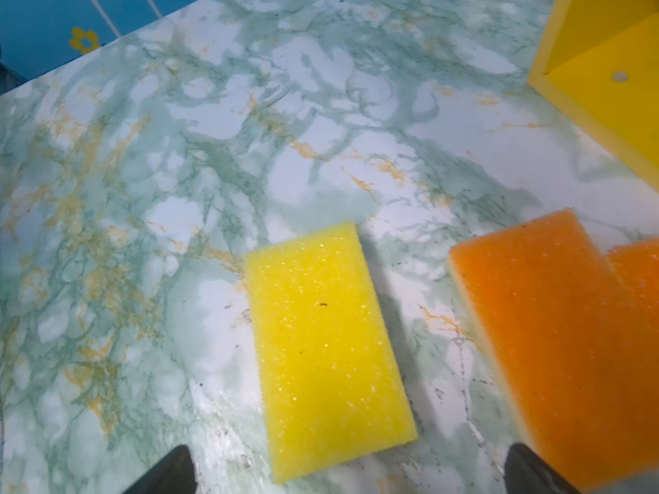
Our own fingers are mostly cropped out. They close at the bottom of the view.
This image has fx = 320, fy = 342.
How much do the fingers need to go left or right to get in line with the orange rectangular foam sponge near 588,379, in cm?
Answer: 11.5 centimetres right or so.
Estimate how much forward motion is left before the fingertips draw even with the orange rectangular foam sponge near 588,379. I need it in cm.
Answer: Looks like 5.3 centimetres.
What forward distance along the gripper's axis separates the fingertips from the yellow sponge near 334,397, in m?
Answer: Estimated 0.056 metres.
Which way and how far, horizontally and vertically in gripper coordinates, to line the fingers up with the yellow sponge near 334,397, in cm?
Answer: Move the gripper 0.2 centimetres left and 3.2 centimetres down.
